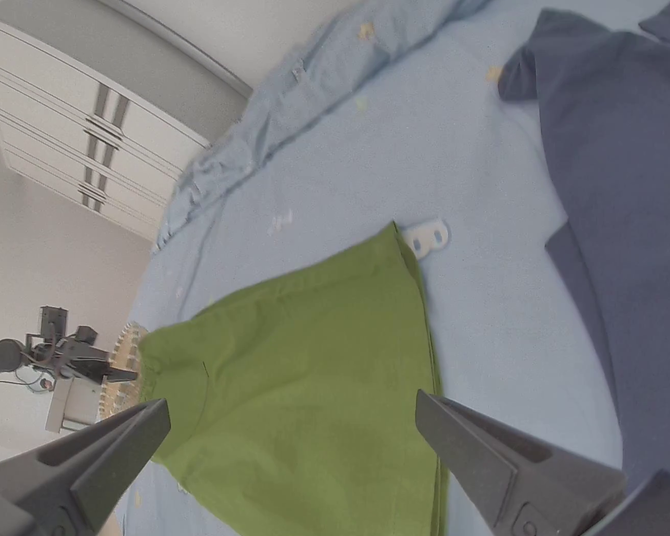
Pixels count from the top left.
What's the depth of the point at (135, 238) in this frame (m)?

2.160 m

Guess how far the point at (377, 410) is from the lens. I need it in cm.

17.2 cm

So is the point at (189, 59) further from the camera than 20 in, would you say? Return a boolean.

True

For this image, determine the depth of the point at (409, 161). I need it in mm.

269 mm

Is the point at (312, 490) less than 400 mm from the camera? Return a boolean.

True

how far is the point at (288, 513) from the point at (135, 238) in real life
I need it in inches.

111.2 in

